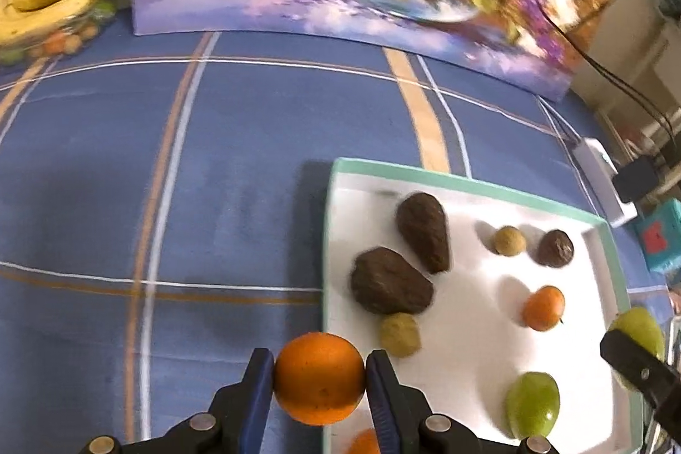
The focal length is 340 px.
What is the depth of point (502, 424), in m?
0.187
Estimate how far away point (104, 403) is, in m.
0.156
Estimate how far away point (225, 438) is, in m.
0.071
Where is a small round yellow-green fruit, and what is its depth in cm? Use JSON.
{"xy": [398, 334], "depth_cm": 17.9}
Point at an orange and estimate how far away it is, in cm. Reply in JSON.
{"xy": [320, 371], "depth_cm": 10.5}
